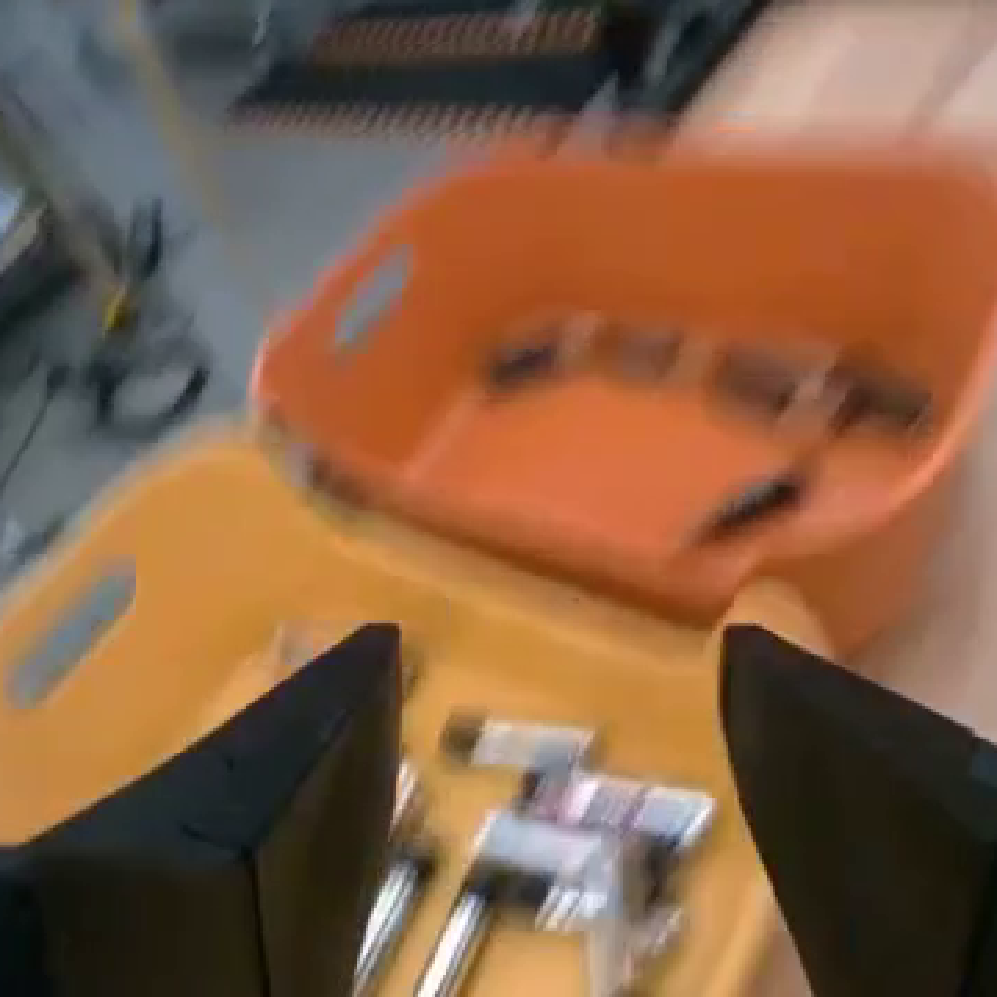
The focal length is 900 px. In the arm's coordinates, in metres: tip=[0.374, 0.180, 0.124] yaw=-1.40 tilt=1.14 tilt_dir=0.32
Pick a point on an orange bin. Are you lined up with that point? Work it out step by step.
Orange bin: at (801, 261)
Going straight down, the gripper lands at: (720, 971)
Offset right in the picture ≈ 0.066 m
Offset up in the picture ≈ 0.199 m
Picture right, in the arm's axes = (cos(yaw), sin(yaw)) = (cos(-1.40), sin(-1.40)) = (0.170, -0.985)
Picture up, in the arm's axes = (-sin(yaw), cos(yaw)) = (0.985, 0.170)
Move = offset right × picture right + offset up × picture up = 0.066 × (0.170, -0.985) + 0.199 × (0.985, 0.170) = (0.207, -0.031) m
Goal = tip + move = (0.374, 0.180) + (0.207, -0.031) = (0.581, 0.149) m
Length of the move = √(0.207² + (-0.031)²) = 0.209 m
Lined up (within 0.02 m)? 0.209 ≥ 0.02, so no
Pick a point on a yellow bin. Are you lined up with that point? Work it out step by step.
Yellow bin: at (209, 577)
Going straight down, the gripper lands at: (720, 971)
Offset right in the picture ≈ -0.132 m
Offset up in the picture ≈ 0.115 m
Picture right, in the arm's axes = (cos(yaw), sin(yaw)) = (cos(-1.40), sin(-1.40)) = (0.170, -0.985)
Picture up, in the arm's axes = (-sin(yaw), cos(yaw)) = (0.985, 0.170)
Move = offset right × picture right + offset up × picture up = -0.132 × (0.170, -0.985) + 0.115 × (0.985, 0.170) = (0.091, 0.150) m
Goal = tip + move = (0.374, 0.180) + (0.091, 0.150) = (0.465, 0.330) m
Length of the move = √(0.091² + 0.150²) = 0.175 m
Lined up (within 0.02 m)? 0.175 ≥ 0.02, so no
